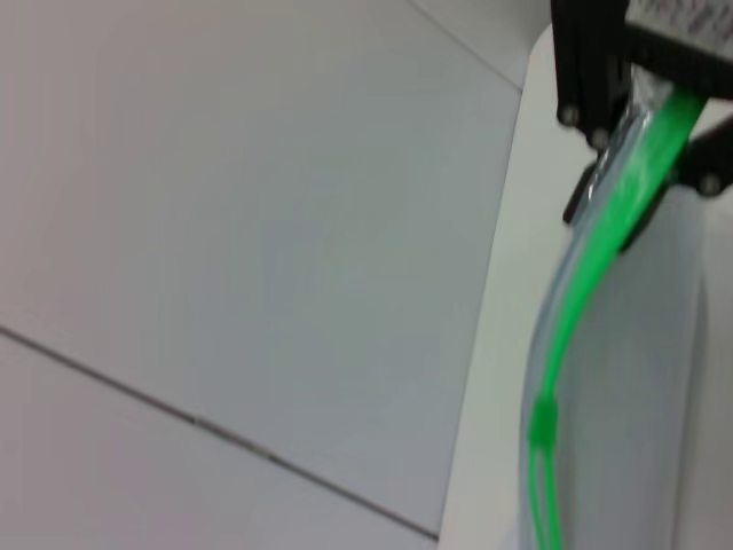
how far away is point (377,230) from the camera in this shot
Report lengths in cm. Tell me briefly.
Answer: From where the picture was taken, point (377,230) is about 41 cm away.
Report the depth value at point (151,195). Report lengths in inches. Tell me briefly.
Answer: From the viewpoint of this photo, point (151,195) is 14 in away.
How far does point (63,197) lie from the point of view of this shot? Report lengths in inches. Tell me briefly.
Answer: From the lens, point (63,197) is about 13 in away.
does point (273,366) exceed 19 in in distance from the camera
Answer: No
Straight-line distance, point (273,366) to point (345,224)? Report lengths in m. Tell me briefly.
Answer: The segment joining point (273,366) and point (345,224) has a length of 0.09 m.
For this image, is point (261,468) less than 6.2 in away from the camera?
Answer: No
